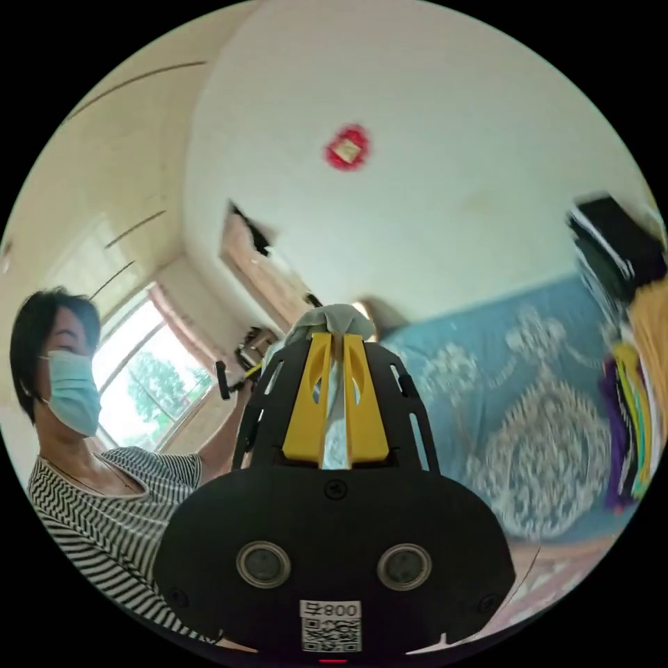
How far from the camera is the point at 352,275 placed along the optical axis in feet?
5.314

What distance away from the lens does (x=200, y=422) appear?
11.061 ft

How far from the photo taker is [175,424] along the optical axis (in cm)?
310.3

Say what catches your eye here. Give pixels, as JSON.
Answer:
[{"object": "striped shirt", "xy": [90, 502]}, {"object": "bright window", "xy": [149, 383]}]

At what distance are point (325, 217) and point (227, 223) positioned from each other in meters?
1.608

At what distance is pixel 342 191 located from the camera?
1125 millimetres

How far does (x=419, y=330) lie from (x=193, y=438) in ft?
14.966

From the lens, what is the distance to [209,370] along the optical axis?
363.2 cm

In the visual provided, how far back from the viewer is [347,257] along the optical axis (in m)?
1.522

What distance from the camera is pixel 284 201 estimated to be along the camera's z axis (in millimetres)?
1407

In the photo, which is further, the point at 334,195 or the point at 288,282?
the point at 288,282

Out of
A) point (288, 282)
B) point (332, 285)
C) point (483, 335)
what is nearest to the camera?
point (483, 335)

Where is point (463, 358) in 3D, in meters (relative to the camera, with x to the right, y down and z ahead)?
(0.690, 0.099, 0.942)

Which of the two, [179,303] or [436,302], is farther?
[179,303]

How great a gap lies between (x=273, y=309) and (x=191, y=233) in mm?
2250

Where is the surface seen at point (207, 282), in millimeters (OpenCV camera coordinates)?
(-2900, -1282, 3697)

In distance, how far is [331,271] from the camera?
1.719 meters

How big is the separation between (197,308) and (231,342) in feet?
3.528
